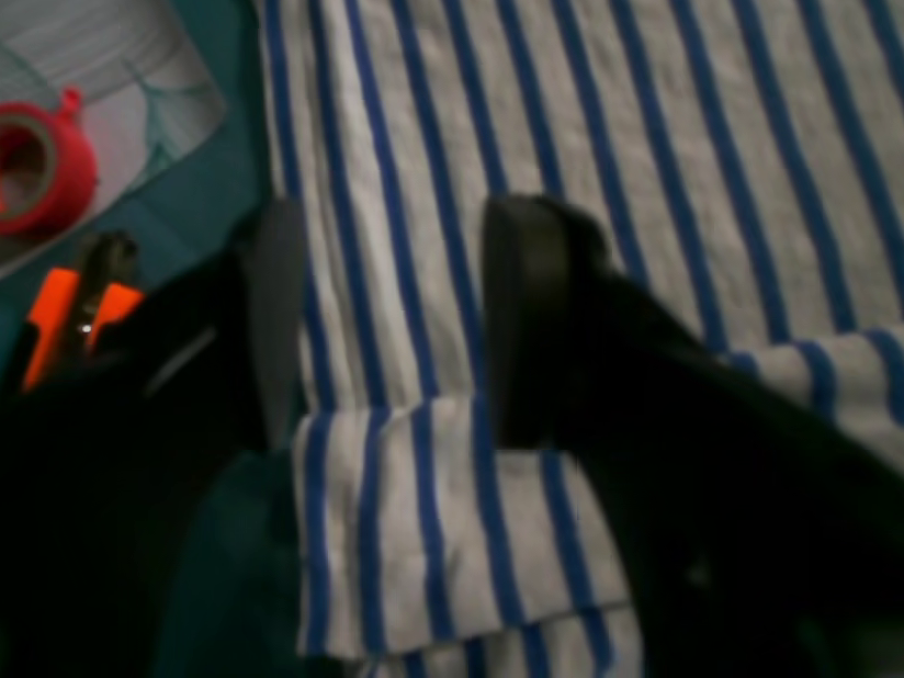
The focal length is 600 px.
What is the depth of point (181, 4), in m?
0.220
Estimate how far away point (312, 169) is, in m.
0.198
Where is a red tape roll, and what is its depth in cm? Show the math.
Pixel: (19, 171)
Edge pixels: (4, 103), (34, 234)
Size in pixels = sqrt((34 - 4)^2 + (234 - 103)^2) = 134 px
Real size ≈ 4.8 cm
Distance from the camera = focal length * real size / size in pixels = 600 * 4.8 / 134 = 21.5 cm
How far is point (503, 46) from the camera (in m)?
0.197
